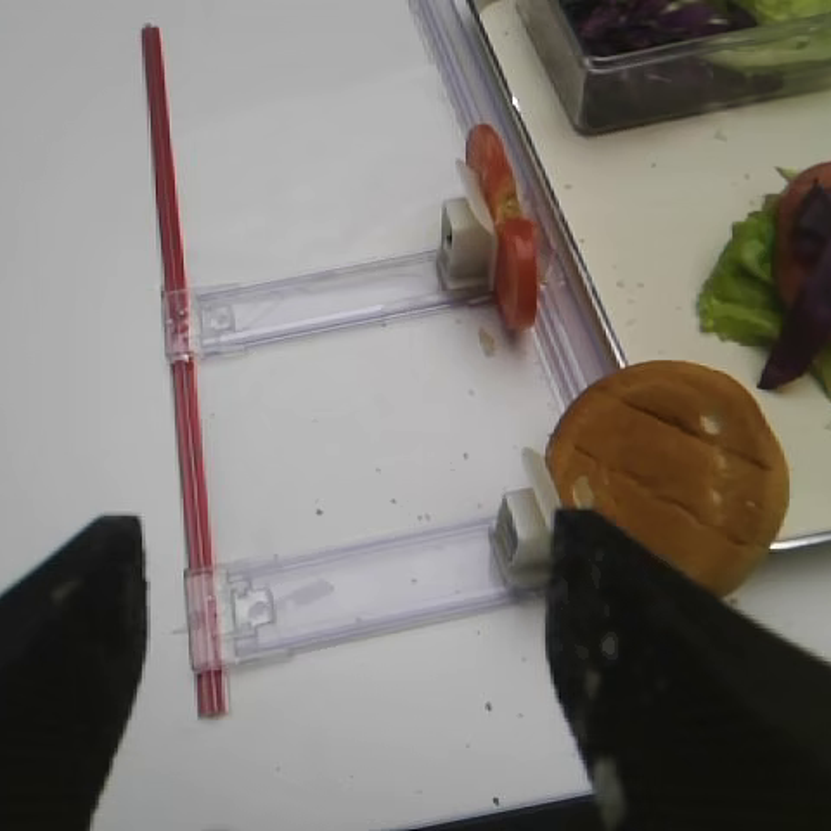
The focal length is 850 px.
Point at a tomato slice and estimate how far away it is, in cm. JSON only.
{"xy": [515, 258], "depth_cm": 34.0}
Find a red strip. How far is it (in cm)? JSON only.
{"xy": [191, 454], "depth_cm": 36.5}
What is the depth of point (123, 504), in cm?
35.5
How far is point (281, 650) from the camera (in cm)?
31.9
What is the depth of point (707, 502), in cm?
27.7
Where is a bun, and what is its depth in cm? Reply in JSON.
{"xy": [669, 449], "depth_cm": 29.1}
